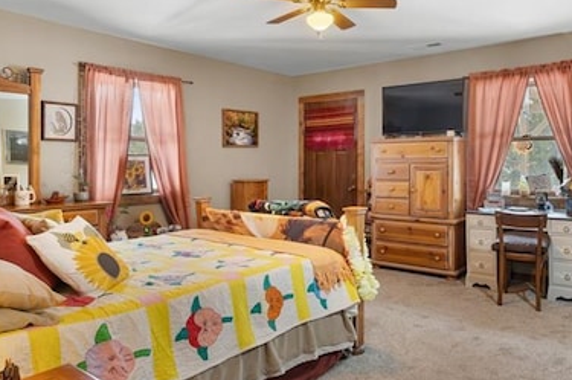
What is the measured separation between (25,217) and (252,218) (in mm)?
1474

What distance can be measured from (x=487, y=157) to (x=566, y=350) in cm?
245

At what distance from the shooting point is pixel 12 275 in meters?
1.73

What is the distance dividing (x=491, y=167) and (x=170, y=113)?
3.72 metres

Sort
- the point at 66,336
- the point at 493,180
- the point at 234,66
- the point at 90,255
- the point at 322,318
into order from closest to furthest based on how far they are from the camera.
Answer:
the point at 66,336 → the point at 90,255 → the point at 322,318 → the point at 493,180 → the point at 234,66

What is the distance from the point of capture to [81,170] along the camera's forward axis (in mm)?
4724

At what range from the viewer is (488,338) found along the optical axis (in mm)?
3249

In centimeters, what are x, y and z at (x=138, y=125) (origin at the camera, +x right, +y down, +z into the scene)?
(-163, -72, 521)

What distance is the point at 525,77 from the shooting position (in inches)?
182

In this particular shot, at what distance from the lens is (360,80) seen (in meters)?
6.11

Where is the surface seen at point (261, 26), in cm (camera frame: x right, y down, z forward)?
(-23, -162, 444)

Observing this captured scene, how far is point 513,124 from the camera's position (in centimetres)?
475

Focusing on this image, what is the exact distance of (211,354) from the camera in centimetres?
219

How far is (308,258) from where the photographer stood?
9.05ft

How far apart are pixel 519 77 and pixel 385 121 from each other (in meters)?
1.70

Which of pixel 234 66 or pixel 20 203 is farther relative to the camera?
pixel 234 66

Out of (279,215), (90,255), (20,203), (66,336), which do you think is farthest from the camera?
(20,203)

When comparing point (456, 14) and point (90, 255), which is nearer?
point (90, 255)

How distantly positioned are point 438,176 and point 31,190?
4.01m

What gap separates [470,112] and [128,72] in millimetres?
3817

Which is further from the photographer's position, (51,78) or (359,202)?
(359,202)

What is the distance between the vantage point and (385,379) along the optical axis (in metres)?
2.71

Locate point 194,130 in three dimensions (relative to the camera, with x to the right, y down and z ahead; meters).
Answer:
(-1.11, -0.75, 5.71)
